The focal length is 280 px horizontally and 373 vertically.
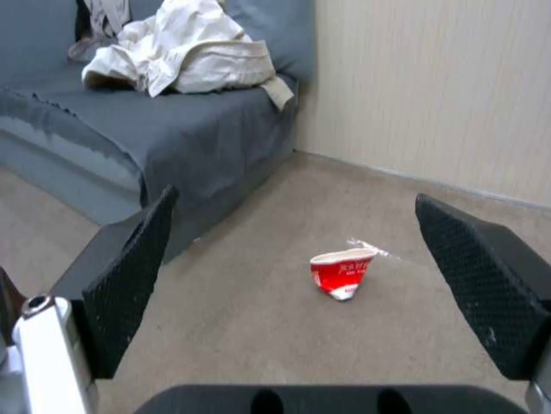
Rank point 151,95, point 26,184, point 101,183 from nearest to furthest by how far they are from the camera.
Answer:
point 101,183 → point 151,95 → point 26,184

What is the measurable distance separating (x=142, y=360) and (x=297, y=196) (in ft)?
2.070

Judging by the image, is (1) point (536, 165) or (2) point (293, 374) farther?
(1) point (536, 165)

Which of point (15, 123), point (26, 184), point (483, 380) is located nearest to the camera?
point (483, 380)

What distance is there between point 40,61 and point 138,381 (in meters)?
1.489

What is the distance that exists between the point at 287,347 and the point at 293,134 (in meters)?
0.842

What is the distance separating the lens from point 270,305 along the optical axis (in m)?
0.659

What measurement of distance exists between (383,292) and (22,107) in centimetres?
115.9

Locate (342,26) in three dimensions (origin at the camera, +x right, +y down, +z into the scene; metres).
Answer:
(0.246, -0.511, 1.043)

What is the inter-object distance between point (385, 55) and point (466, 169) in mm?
416

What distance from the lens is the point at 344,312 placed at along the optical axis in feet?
2.093

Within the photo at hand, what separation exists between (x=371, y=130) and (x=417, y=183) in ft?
0.756

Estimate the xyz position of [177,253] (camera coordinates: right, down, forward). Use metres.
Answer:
(-0.280, 0.093, 0.797)

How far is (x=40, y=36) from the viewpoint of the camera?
54.23 inches

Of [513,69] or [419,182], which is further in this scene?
[419,182]

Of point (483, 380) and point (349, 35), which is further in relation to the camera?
point (349, 35)

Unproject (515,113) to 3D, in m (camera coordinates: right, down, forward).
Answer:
(0.747, -0.225, 0.874)

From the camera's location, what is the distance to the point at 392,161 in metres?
1.112

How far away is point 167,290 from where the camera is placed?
70.6 cm

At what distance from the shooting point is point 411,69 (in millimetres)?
977

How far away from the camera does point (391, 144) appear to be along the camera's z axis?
1093 mm

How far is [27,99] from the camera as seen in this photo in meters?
0.869

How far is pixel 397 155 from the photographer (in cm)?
109.3
